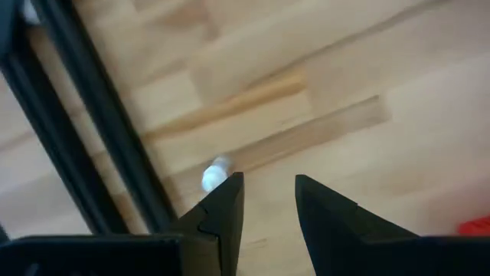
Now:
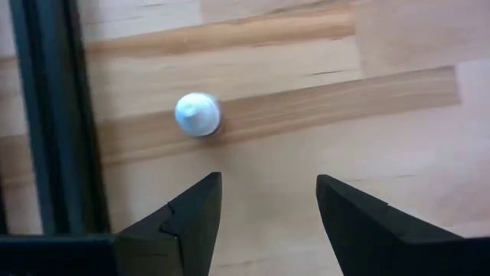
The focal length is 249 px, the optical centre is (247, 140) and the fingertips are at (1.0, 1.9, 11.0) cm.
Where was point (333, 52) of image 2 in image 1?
[292, 104]
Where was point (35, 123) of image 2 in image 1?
[129, 183]
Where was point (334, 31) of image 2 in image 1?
[289, 90]
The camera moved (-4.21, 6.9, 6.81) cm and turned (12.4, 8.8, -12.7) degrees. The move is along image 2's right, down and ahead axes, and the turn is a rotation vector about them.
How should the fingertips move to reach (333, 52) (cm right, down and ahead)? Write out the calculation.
Match in image 1: (292, 104)
Lens distortion: small
With the camera's turn undone = (292, 104) rotated by (-12.4, -8.8, 12.7) degrees = (254, 164)
Parallax in y = 164 - 52 = 112 px
Pixels from centre = 164 - 140 = 24 px
Depth = (focal length * move down - pixels from centre * move ahead) / parallax = (249 * 6.9 - 24 * 6.81) / 112 = (1718.1 - 163.44) / 112 = 1554.66 / 112 = 13.9 cm
Right of the camera = (x - centre x) * depth / focal length = (333 - 247) * 13.9 / 249 = 4.8 cm
Down from the camera = (y - centre y) * depth / focal length = (52 - 140) * 13.9 / 249 = -4.9 cm
From the fingertips = (right, down, depth) - fingertips = (4.8, -4.9, 13.9) - (1.0, 1.9, 11.0) = (3.8, -6.8, 2.9) cm
Is that point where the fingertips would close? no
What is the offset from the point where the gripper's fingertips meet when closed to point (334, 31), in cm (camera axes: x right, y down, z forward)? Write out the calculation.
Match in image 1: (289, 90)
Lens distortion: small
With the camera's turn undone = (289, 90) rotated by (-12.4, -8.8, 12.7) degrees = (254, 150)
Parallax in y = 150 - 31 = 119 px
Pixels from centre = 150 - 140 = 10 px
Depth = (focal length * move down - pixels from centre * move ahead) / parallax = (249 * 6.9 - 10 * 6.81) / 119 = (1718.1 - 68.1) / 119 = 1650 / 119 = 13.9 cm
Right of the camera = (x - centre x) * depth / focal length = (334 - 247) * 13.9 / 249 = 4.9 cm
Down from the camera = (y - centre y) * depth / focal length = (31 - 140) * 13.9 / 249 = -6.1 cm
From the fingertips = (right, down, depth) - fingertips = (4.9, -6.1, 13.9) - (1.0, 1.9, 11.0) = (3.9, -8.0, 2.9) cm
Is that point where the fingertips would close? no
